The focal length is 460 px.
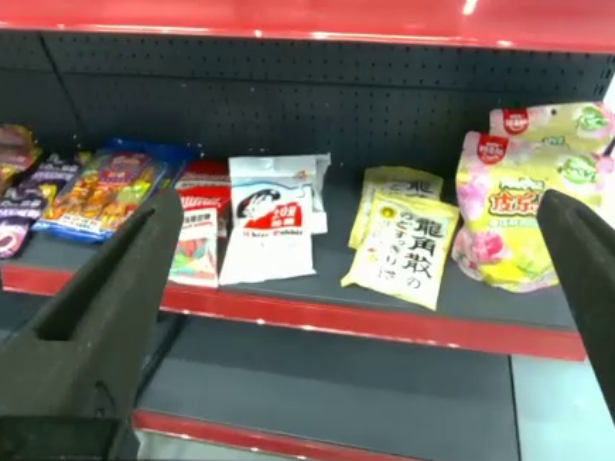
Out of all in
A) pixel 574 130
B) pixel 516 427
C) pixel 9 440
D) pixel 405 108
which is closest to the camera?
pixel 9 440

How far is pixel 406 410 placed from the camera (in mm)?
945

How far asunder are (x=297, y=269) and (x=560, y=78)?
47.7 centimetres

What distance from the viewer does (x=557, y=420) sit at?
3.208 ft

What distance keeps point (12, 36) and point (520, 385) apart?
120.4cm

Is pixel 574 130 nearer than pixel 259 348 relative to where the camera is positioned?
Yes

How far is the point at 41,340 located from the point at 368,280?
0.588 meters

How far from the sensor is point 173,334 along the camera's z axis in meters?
1.090

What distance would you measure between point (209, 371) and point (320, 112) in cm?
61.2

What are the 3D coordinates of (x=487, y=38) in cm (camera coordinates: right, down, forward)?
(13.2, -14.1, 33.4)

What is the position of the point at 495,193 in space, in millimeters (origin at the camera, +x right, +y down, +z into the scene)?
(239, -47, 581)

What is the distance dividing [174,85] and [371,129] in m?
0.341

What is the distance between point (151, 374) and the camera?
1029 mm

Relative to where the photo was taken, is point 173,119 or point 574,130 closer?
point 574,130

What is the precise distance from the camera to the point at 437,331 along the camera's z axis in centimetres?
63.8

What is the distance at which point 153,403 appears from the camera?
995 mm

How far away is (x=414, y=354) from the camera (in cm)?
102.1

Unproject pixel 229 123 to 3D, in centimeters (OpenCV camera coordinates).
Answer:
(-13.6, -19.0, 83.0)

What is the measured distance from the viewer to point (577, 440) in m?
0.954

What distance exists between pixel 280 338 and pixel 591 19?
88.8 centimetres

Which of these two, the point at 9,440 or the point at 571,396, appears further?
the point at 571,396

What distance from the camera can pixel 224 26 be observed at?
363 millimetres

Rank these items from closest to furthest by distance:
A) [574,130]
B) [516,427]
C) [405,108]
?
[574,130] < [405,108] < [516,427]
